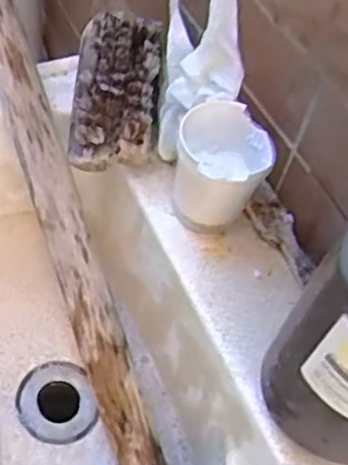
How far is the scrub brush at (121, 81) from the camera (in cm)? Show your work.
Edge pixels: (122, 12), (103, 170)
True size across the view ≈ 11.9 cm
Apparent size = √((122 − 103)² + (170 − 12)²) = 159 px
Focal length ≈ 650 px
Distance from the camera = focal length × true size ÷ apparent size = 650 × 11.9 ÷ 159 = 48.6 cm
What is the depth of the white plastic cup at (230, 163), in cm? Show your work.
Edge pixels: (223, 100), (223, 228)
True size across the view ≈ 8.3 cm
Apparent size = 228 − 100 = 128 px
Distance from the camera = focal length × true size ÷ apparent size = 650 × 8.3 ÷ 128 = 42.1 cm
